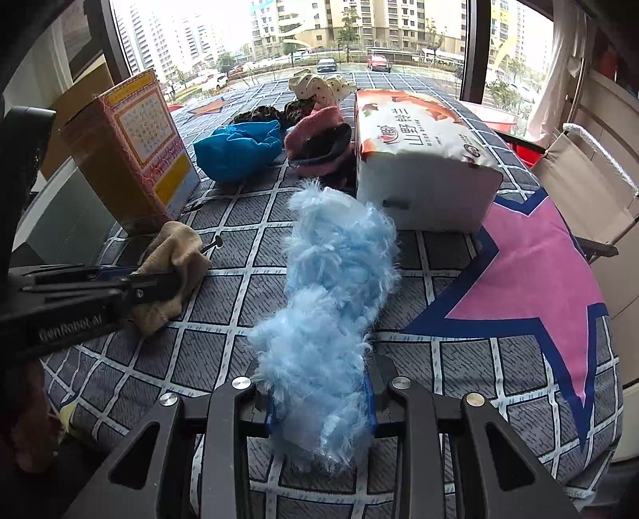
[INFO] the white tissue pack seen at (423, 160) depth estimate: 4.7 inches
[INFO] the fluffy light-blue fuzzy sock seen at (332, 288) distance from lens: 3.9 inches
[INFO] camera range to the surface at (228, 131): 8.1 inches
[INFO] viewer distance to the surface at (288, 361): 3.1 inches
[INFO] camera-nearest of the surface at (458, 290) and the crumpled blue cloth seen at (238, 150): the surface at (458, 290)
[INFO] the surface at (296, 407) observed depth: 2.9 inches
